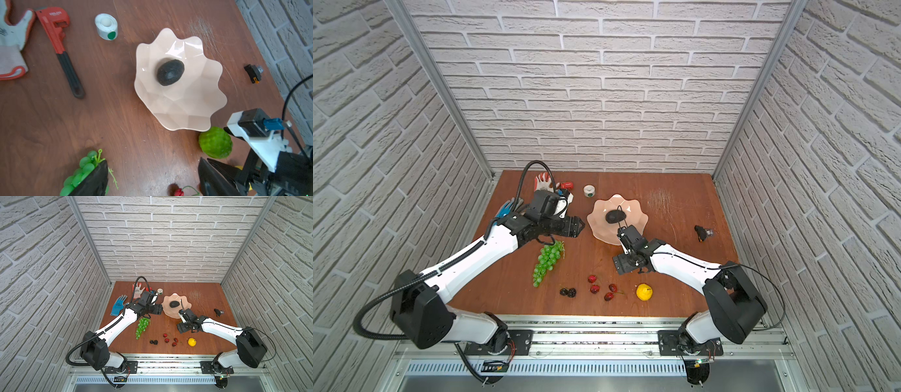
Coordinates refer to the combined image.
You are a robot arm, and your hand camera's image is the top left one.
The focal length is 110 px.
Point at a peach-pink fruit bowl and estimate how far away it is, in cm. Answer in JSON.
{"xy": [186, 108], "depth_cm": 29.2}
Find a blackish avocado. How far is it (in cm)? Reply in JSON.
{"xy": [169, 72], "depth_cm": 28.2}
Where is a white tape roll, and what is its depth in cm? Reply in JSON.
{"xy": [107, 26], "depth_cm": 29.9}
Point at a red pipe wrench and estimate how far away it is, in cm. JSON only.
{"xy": [58, 46], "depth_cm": 25.8}
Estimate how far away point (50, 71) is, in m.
0.251
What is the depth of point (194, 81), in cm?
33.4
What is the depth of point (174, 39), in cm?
31.6
